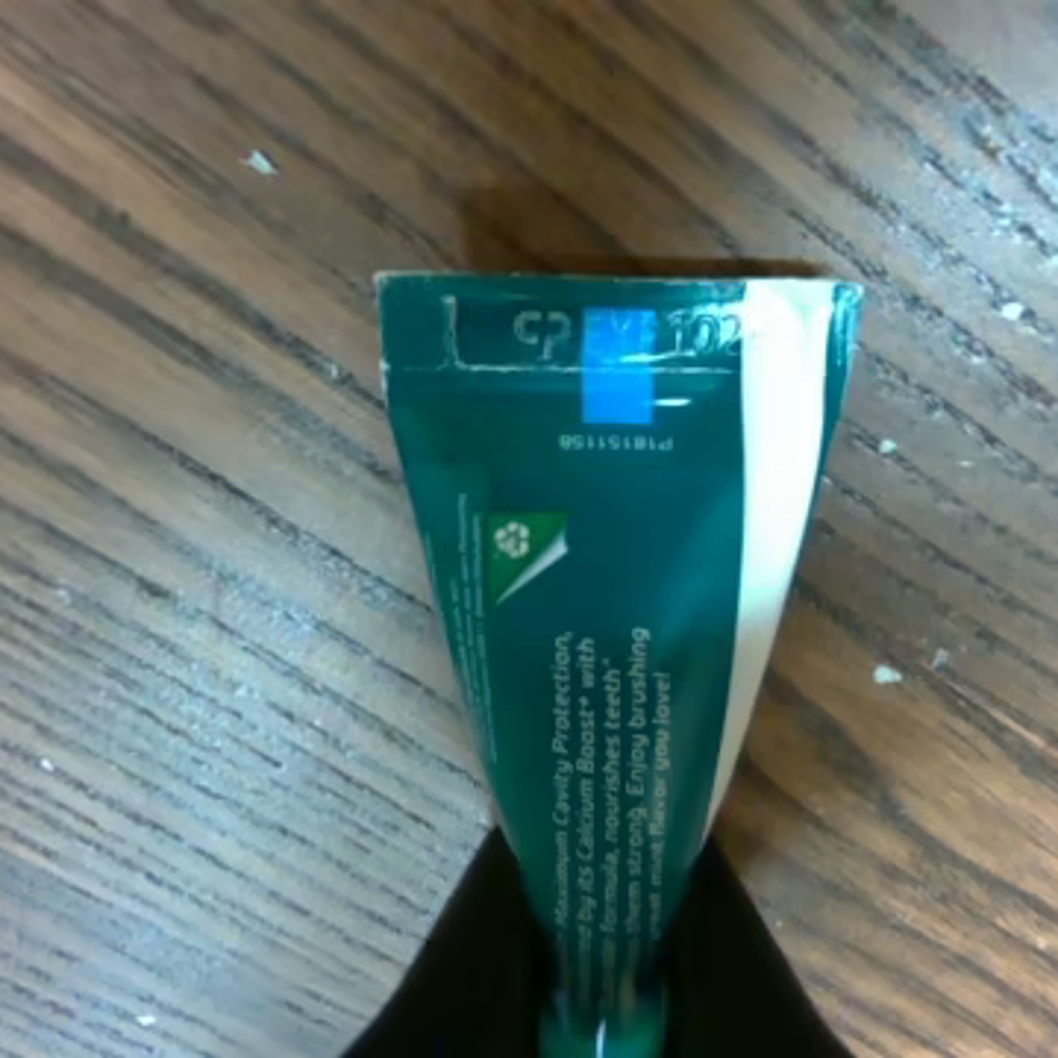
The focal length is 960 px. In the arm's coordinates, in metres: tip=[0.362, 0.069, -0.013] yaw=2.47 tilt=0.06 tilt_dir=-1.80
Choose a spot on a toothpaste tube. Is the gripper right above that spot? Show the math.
Toothpaste tube: pixel (609, 407)
Spot straight below the gripper: (609, 870)
Offset right in the image ≈ 0.000 m
Offset up in the image ≈ 0.050 m
Image right, in the arm's axes = (cos(yaw), sin(yaw)) = (cos(2.47), sin(2.47)) = (-0.783, 0.622)
Image up, in the arm's axes = (-sin(yaw), cos(yaw)) = (-0.622, -0.783)
Move = offset right × image right + offset up × image up = 0.000 × (-0.783, 0.622) + 0.050 × (-0.622, -0.783) = (-0.031, -0.039) m
Target = tip + move = (0.362, 0.069) + (-0.031, -0.039) = (0.331, 0.030) m
Length of the move = √((-0.031)² + (-0.039)²) = 0.050 m
Lined up (within 0.02 m)? 0.050 ≥ 0.02, so no
